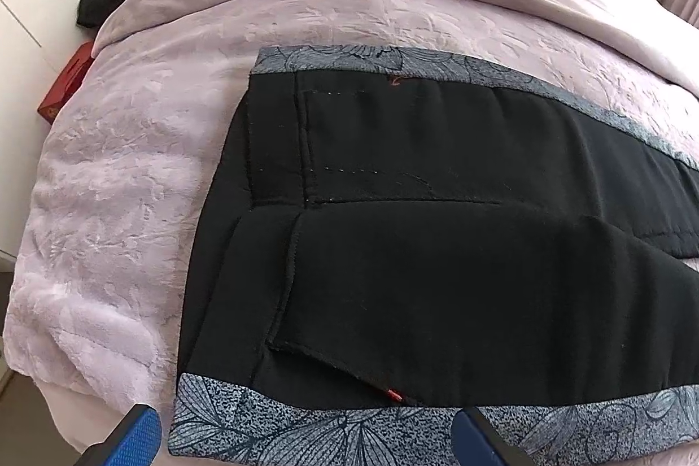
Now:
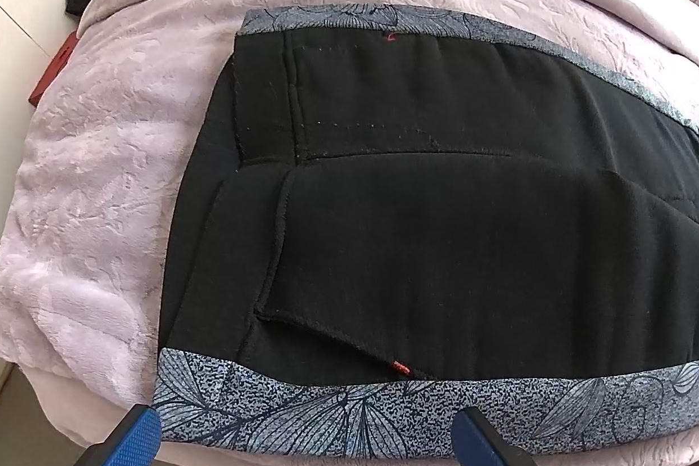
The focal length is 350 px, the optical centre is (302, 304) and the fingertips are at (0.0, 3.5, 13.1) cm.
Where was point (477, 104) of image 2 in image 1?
[472, 150]
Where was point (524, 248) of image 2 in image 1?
[507, 289]
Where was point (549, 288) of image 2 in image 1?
[530, 325]
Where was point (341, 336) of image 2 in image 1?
[342, 366]
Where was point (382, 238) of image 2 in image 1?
[381, 279]
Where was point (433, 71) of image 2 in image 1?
[433, 115]
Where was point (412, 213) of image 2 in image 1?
[408, 257]
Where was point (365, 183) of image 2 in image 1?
[368, 228]
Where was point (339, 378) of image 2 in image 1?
[339, 403]
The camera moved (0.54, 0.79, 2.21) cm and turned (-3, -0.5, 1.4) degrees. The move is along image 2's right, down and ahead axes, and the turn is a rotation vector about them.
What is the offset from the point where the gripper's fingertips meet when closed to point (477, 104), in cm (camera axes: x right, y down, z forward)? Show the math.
Match in image 1: (472, 150)
Lens distortion: too large to triangulate
Depth: about 18.2 cm
Right of the camera: about 11.6 cm
Down from the camera: about -13.2 cm
Offset = (right, down, depth) - fingertips = (11.6, -13.2, 18.2) - (0.0, 3.5, 13.1) = (11.6, -16.7, 5.1) cm
Between the fingers? no
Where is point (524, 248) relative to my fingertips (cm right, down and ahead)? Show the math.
Match in image 1: (507, 289)
Lens distortion: too large to triangulate
Depth: about 14.5 cm
Right of the camera: about 10.9 cm
Down from the camera: about -2.7 cm
Offset = (right, down, depth) - fingertips = (10.9, -2.7, 14.5) - (0.0, 3.5, 13.1) = (10.9, -6.2, 1.4) cm
Between the fingers? no
